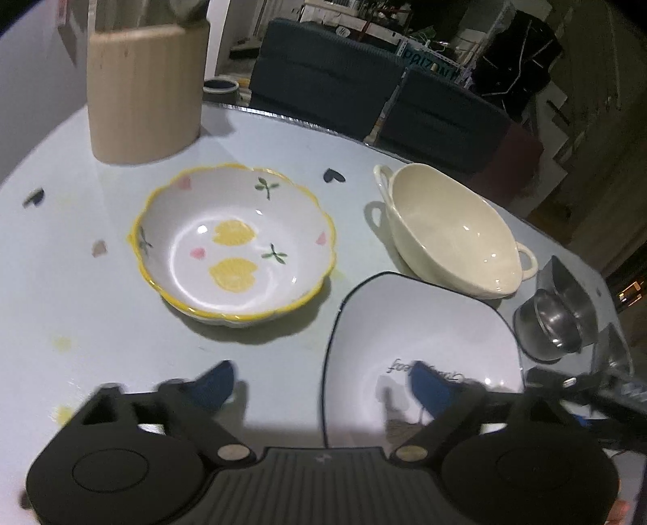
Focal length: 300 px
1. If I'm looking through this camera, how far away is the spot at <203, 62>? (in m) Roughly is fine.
0.23 m from the camera.
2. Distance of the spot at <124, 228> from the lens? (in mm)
225 mm, roughly.
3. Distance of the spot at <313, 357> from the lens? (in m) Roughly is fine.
Depth: 0.22 m.
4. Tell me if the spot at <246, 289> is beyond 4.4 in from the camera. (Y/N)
Y
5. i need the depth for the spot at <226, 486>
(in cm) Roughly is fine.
Approximately 5 cm.
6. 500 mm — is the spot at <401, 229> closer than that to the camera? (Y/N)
Y
